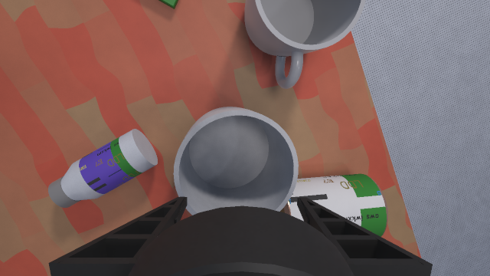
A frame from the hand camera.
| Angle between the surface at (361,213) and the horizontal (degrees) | 17 deg |
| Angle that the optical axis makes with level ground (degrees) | 76 deg |
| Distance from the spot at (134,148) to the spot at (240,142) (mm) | 113 mm |
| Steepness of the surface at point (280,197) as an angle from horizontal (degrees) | 89 deg |
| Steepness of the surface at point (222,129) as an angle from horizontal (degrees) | 0 deg |
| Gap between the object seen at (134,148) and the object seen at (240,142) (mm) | 27 mm |
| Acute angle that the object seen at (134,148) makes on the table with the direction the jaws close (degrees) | 29 deg |
